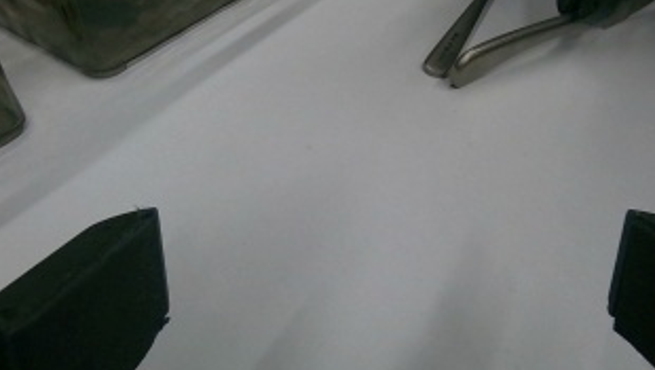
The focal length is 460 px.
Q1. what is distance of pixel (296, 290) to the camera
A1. Maybe 14.6 cm.

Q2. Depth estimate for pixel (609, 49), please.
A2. Looks like 26.3 cm.

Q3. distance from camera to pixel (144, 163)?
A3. Estimated at 17.5 cm.

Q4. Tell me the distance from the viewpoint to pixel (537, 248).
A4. Pixel (537, 248) sits about 16.4 cm away.

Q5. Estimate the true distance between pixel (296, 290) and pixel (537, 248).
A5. Around 8.9 cm.

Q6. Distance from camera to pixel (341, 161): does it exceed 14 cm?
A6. Yes.

